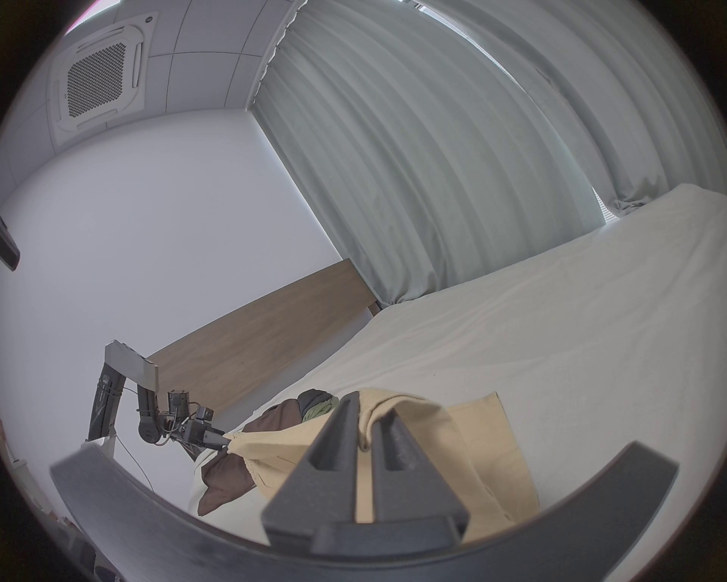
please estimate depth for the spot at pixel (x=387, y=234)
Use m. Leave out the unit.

1.2

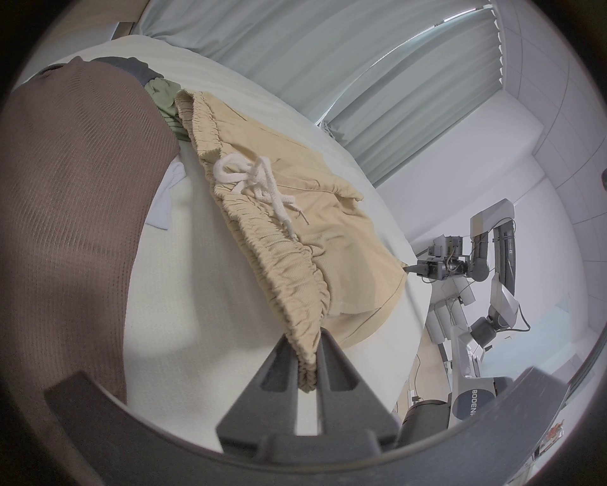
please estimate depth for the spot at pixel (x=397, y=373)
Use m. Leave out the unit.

0.2

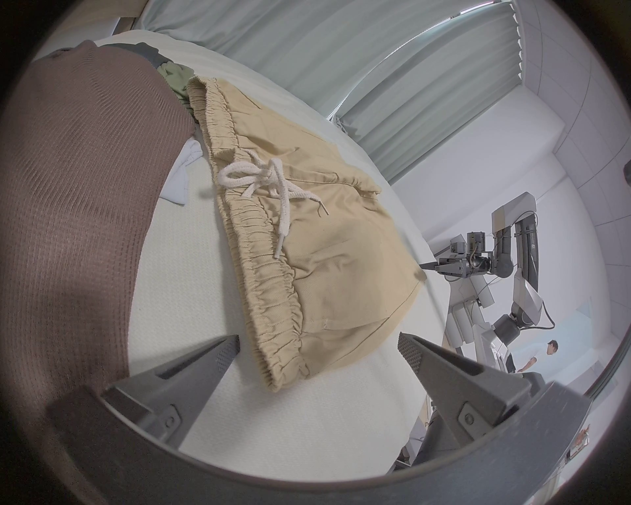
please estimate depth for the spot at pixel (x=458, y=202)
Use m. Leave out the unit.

1.6

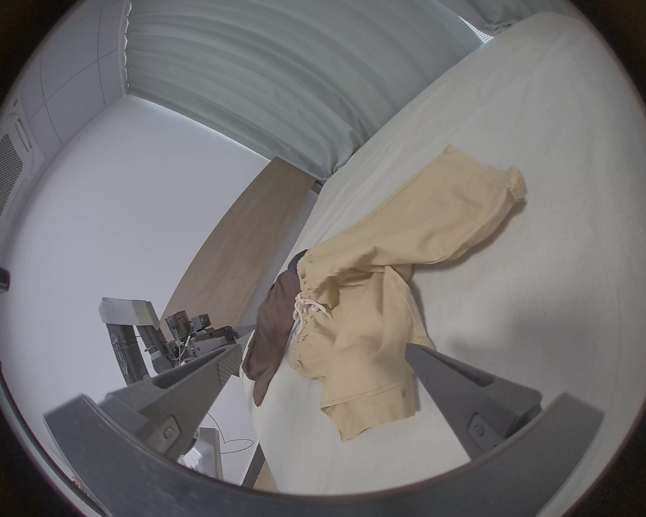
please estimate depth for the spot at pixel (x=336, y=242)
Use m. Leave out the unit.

0.4

